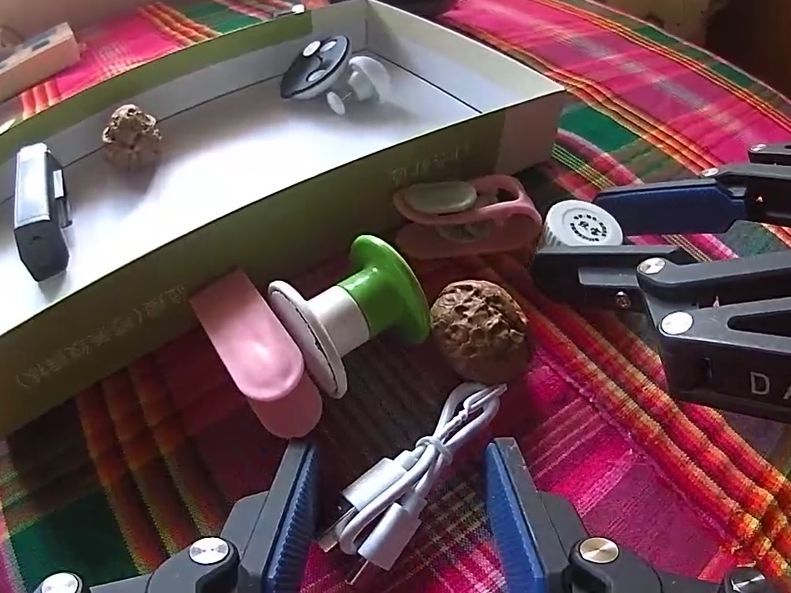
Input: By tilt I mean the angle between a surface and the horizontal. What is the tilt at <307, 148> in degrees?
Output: 1
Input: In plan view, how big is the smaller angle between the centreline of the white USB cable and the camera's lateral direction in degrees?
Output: 56
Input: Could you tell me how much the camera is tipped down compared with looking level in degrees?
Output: 49
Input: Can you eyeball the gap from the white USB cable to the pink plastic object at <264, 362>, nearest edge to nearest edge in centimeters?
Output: 1.7
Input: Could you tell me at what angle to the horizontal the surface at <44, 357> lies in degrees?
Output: 90
